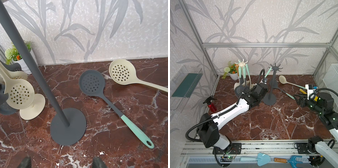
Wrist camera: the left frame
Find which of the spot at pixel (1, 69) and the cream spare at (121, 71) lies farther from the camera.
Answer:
The cream spare at (121, 71)
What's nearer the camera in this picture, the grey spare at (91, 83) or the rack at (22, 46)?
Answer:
The rack
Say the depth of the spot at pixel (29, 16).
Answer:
585mm
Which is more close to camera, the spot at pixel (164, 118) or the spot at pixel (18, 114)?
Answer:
The spot at pixel (164, 118)
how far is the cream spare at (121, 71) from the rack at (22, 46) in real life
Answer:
399mm
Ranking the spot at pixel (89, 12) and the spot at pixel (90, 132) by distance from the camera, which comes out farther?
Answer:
The spot at pixel (89, 12)
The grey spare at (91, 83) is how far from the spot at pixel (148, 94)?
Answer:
196mm
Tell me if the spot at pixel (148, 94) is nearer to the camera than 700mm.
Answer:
Yes
